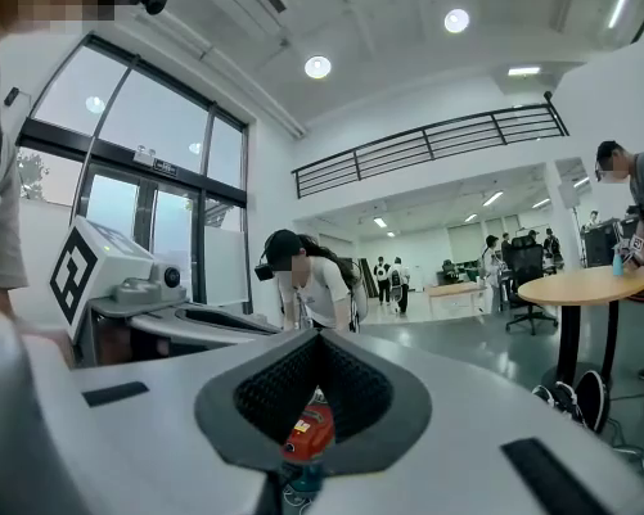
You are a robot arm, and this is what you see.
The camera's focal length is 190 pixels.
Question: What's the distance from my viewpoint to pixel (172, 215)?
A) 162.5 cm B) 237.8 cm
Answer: B

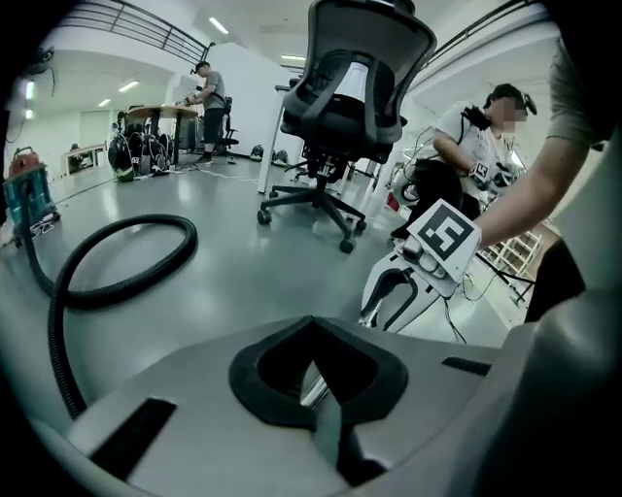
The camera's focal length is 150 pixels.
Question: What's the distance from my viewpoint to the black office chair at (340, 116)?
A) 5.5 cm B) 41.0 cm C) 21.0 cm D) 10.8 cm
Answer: B

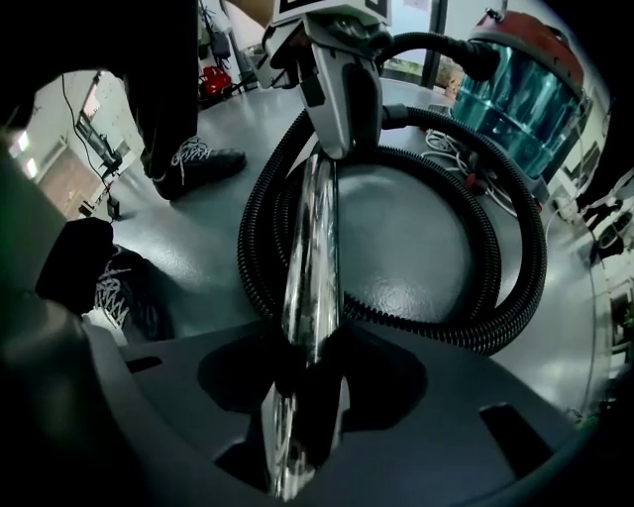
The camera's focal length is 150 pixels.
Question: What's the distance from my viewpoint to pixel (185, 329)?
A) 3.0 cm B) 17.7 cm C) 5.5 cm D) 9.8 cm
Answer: B

